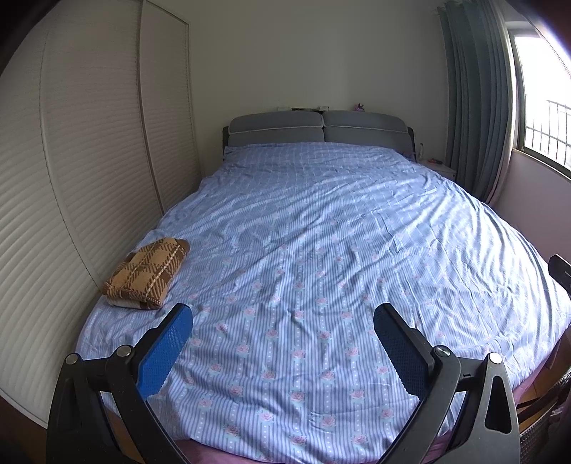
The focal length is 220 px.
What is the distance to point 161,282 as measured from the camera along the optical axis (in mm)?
477

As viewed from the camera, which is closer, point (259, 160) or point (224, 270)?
point (224, 270)

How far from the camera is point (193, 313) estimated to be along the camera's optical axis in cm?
44.6

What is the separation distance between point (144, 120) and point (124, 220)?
79.4 cm

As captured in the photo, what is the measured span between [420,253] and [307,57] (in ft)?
7.256

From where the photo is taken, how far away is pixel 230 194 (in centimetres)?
99.0

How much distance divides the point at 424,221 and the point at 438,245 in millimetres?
153

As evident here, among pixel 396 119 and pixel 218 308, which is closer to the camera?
pixel 218 308

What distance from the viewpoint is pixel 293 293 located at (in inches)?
18.84

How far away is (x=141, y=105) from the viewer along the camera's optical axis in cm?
116.4

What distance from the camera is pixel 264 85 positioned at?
1830 mm

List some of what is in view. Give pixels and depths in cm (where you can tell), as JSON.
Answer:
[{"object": "white louvred wardrobe", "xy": [71, 178]}, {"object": "folded brown plaid garment", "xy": [146, 273], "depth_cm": 47.2}, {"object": "grey headboard", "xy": [318, 129], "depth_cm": 181.1}, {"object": "bed", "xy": [321, 221], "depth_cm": 72.4}]

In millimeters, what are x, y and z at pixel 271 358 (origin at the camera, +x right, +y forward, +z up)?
(-20, 356, -209)

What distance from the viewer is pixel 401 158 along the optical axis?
146.8 centimetres

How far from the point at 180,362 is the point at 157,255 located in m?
0.298

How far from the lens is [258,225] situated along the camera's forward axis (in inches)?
28.99

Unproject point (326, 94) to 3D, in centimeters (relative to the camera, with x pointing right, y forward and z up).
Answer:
(45.3, 184.0, 150.6)
